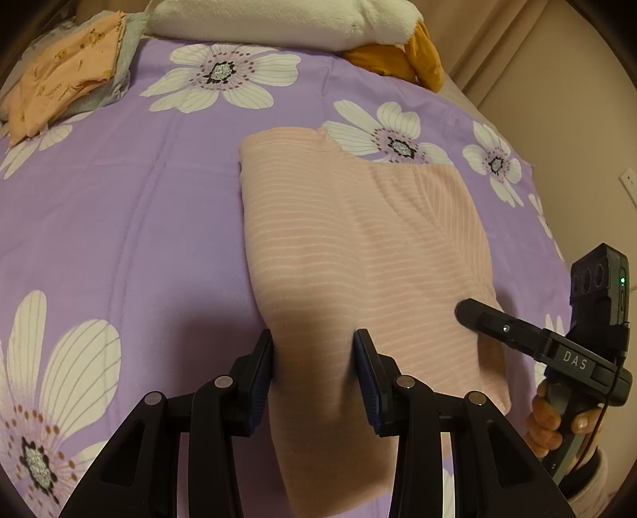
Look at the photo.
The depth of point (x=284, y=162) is 15 centimeters.
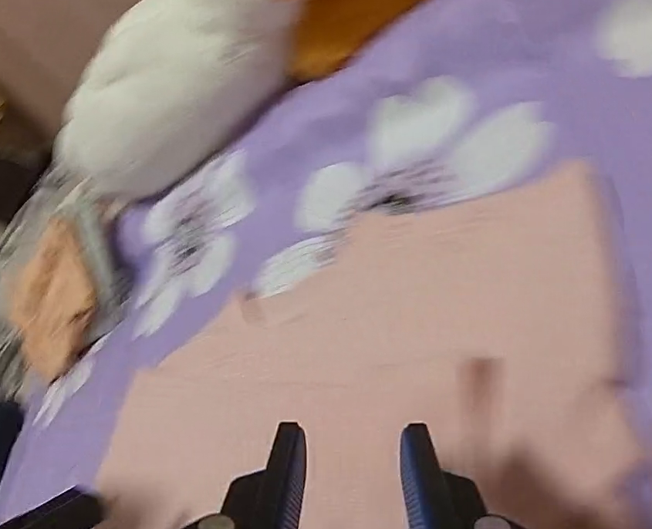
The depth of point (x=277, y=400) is 26 centimeters.
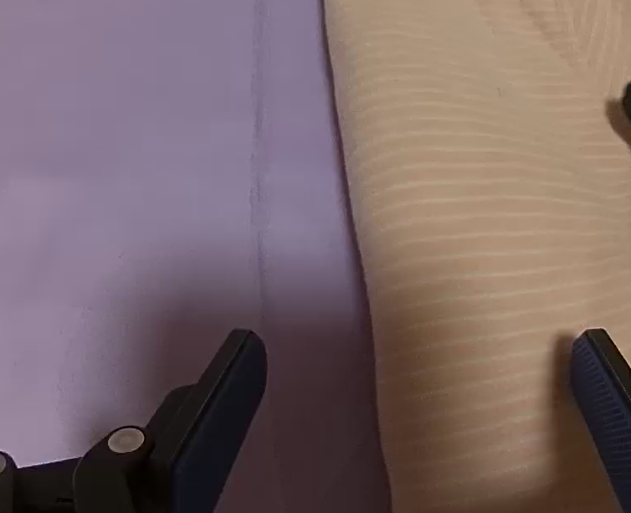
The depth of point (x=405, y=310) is 13 centimeters.
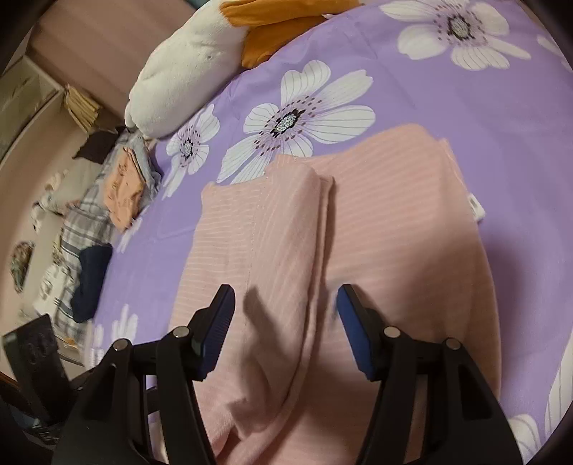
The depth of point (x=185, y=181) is 40 centimeters.
